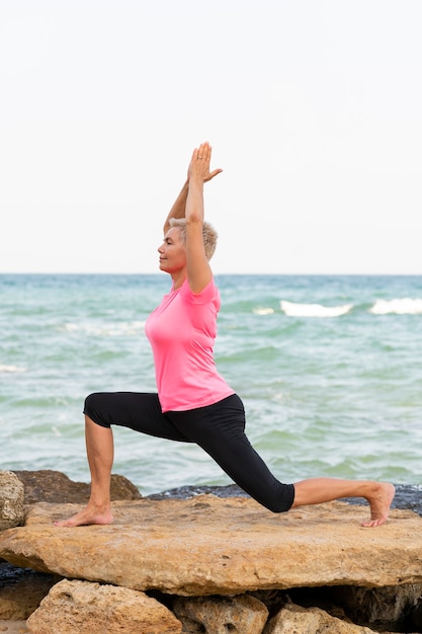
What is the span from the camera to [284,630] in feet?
14.8

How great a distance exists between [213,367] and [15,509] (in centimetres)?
152

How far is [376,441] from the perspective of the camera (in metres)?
12.0

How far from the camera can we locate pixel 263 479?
4895 millimetres

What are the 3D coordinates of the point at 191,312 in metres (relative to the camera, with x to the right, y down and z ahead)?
(-0.10, -0.02, 4.83)

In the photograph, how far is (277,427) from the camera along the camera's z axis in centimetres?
1280

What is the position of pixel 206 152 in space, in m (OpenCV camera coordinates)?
(-0.02, -0.89, 4.95)

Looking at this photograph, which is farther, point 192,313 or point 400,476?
point 400,476

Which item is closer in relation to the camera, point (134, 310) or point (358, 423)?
point (358, 423)

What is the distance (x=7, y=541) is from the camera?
4.98 m

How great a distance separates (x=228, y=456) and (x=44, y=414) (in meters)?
9.27

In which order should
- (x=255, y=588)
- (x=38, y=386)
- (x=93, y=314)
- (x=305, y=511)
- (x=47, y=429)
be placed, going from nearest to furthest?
1. (x=255, y=588)
2. (x=305, y=511)
3. (x=47, y=429)
4. (x=38, y=386)
5. (x=93, y=314)

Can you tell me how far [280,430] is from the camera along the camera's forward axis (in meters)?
12.5

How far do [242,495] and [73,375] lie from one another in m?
11.8

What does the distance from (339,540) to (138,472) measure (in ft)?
19.1

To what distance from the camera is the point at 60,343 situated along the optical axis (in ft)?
80.4

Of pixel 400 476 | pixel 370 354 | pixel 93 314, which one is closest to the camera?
pixel 400 476

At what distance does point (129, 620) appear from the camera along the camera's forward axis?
4383 mm

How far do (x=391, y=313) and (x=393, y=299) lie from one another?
6588 millimetres

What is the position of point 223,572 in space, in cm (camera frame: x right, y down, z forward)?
(6, 123, 439)

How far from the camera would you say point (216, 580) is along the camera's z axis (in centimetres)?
439

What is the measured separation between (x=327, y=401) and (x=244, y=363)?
5332mm

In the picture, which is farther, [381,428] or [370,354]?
[370,354]
